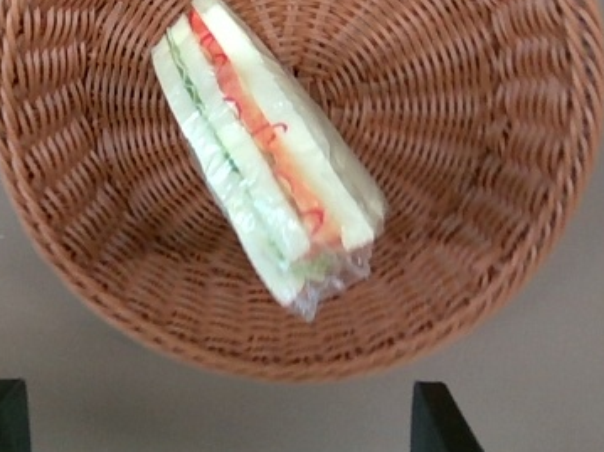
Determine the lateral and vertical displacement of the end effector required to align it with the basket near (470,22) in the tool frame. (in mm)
right: 113 millimeters; up: 104 millimeters
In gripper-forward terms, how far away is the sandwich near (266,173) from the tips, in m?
0.113 meters
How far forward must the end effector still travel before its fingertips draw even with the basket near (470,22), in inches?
7.3 inches
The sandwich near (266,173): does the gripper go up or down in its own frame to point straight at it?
up
